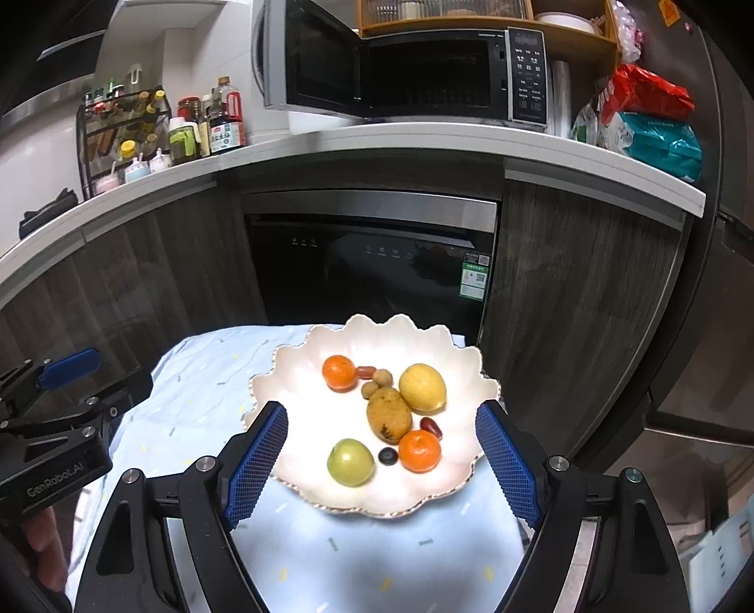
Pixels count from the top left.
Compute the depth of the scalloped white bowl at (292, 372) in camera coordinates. 37.0 cm.
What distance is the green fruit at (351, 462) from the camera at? Looks like 25.5 cm.
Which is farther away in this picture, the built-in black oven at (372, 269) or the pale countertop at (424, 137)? Probably the built-in black oven.
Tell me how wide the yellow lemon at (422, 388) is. Around 5.2 cm, I'd say.
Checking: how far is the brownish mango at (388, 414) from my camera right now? About 30.6 cm from the camera.
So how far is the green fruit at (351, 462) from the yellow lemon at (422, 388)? They're about 11.7 cm apart.
